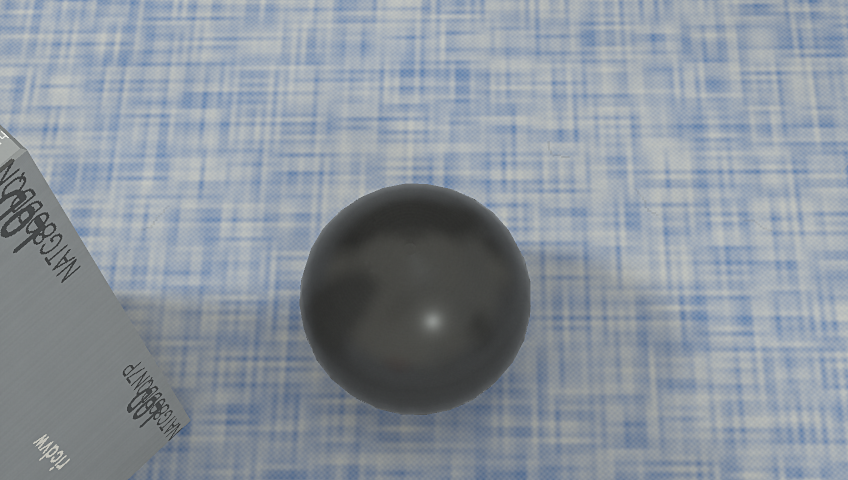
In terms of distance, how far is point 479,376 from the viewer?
379 millimetres

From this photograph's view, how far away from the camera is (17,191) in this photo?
27.5cm

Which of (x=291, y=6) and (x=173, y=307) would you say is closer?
(x=173, y=307)

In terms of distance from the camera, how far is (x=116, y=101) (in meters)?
0.470

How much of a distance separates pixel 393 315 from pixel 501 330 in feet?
0.103

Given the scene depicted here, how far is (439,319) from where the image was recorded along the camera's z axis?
365 millimetres

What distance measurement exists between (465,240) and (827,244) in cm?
13.4

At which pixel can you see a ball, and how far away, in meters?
(415, 299), 0.364 meters

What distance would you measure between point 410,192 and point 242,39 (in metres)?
0.126

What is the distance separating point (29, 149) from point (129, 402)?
125mm

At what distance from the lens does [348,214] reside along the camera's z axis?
38.4 centimetres

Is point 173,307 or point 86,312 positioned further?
point 173,307

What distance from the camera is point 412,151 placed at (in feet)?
1.500

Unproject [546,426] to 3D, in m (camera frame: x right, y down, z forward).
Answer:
(0.037, 0.056, 0.414)

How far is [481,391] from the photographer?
388mm

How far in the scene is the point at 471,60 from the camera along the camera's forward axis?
1.548 ft

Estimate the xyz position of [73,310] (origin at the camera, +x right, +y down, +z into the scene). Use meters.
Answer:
(-0.082, 0.017, 0.322)

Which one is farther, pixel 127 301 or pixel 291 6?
pixel 291 6
